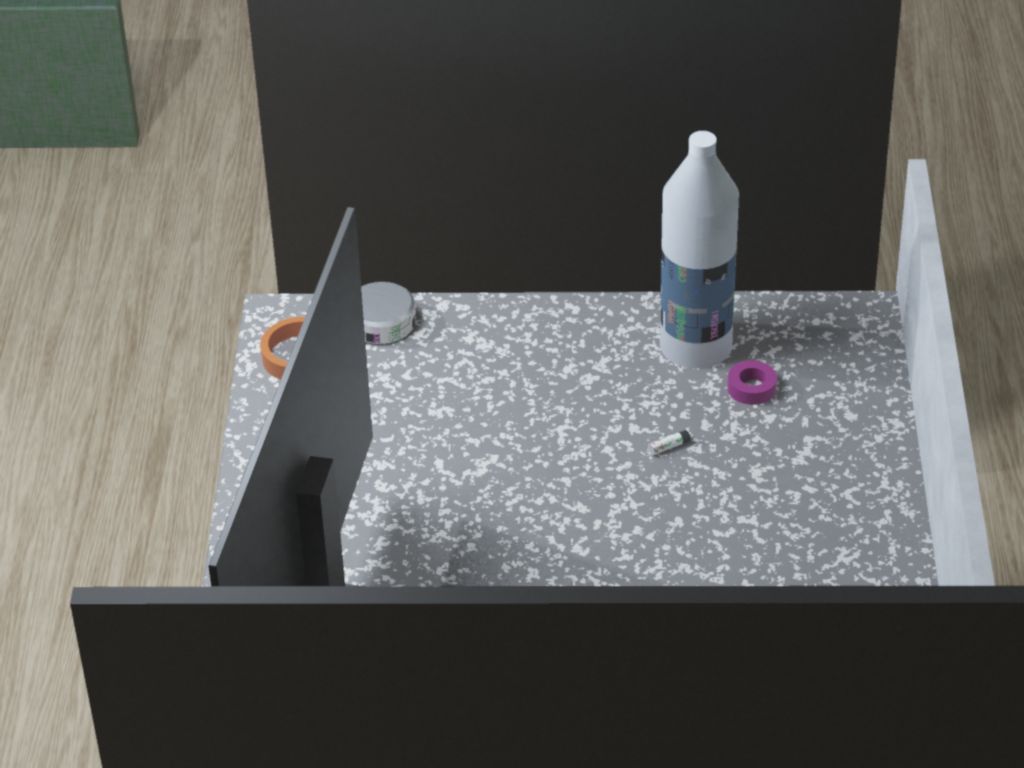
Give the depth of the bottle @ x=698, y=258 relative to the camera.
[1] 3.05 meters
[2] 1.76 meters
[1] 3.05 meters
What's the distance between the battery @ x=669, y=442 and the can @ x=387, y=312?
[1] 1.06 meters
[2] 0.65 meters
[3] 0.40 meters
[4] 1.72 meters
[3] 0.40 meters
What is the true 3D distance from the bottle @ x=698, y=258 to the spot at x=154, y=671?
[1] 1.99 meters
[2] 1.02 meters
[2] 1.02 meters
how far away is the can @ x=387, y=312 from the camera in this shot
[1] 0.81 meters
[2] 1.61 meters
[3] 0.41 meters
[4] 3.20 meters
[4] 3.20 meters
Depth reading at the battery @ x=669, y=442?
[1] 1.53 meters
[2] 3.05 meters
[2] 3.05 meters
